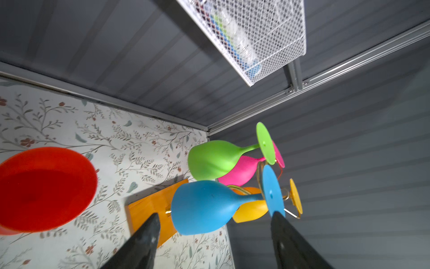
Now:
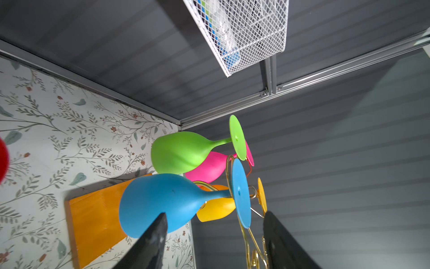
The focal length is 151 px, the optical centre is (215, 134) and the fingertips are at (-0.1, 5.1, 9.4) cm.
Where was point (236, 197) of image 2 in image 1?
[268, 200]
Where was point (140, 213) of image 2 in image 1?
[188, 215]
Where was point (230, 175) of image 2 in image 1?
[261, 180]
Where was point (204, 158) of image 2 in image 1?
[235, 164]
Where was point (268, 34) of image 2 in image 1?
[287, 44]
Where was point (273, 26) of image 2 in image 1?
[292, 34]
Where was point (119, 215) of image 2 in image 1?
[171, 217]
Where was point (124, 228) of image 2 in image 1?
[177, 228]
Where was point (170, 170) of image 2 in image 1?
[205, 177]
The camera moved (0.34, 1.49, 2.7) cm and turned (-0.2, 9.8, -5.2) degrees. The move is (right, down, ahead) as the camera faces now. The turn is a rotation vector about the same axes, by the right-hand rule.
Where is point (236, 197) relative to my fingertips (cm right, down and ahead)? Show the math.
In image 1: (268, 200)
Lens distortion: small
With the camera's turn undone = (268, 200) rotated by (0.2, -9.8, 5.2) degrees = (235, 200)
Disparity in y = 200 - 197 = 3 px, too small to triangulate
Depth by eye: about 16.6 cm
Right of the camera: about 2.3 cm
Down from the camera: about 6.4 cm
Offset = (right, down, depth) - fingertips = (2.3, 6.4, 16.6) - (-0.1, 5.1, 9.4) = (2.4, 1.3, 7.2) cm
Is that point where the fingertips would close? no
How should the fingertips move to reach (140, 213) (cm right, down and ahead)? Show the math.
In image 1: (188, 215)
Lens distortion: small, but non-square pixels can throw off triangulation
Depth by eye: about 19.9 cm
Right of the camera: about -9.9 cm
Down from the camera: about 9.7 cm
Offset = (right, down, depth) - fingertips = (-9.9, 9.7, 19.9) - (-0.1, 5.1, 9.4) = (-9.8, 4.6, 10.5) cm
Is that point where the fingertips would close? no
